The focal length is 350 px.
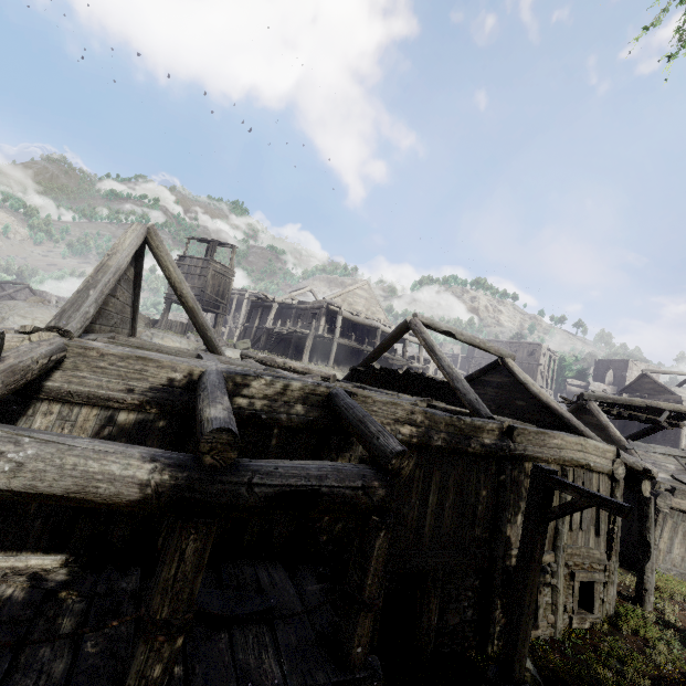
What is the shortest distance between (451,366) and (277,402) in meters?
6.38

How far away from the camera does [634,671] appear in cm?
818

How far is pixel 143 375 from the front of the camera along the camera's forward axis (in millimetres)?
5390

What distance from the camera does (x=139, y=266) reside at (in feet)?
34.4

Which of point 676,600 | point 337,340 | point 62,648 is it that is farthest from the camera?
point 337,340

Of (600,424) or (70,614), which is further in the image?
(600,424)

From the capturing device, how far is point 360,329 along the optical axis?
3229 cm

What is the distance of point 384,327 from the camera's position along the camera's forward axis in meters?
31.4

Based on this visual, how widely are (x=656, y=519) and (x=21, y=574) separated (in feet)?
60.3

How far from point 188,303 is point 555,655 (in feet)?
43.6

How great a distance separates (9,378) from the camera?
3439 mm

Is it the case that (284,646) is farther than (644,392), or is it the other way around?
(644,392)

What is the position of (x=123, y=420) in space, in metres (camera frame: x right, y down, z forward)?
(-3.28, 1.16, 5.28)

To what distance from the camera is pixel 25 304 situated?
1037 inches

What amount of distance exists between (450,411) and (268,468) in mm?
7716

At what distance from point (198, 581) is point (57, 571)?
264cm

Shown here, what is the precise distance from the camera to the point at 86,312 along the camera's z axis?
592 cm

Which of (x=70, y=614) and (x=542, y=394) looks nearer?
(x=70, y=614)

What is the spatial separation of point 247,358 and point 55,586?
436 inches

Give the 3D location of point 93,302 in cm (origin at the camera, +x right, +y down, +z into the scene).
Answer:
(-437, -71, 619)

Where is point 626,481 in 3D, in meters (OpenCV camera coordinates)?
(9.41, 4.58, 11.70)

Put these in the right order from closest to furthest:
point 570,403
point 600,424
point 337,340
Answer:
point 600,424 < point 570,403 < point 337,340

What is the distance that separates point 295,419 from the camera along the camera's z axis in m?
6.23
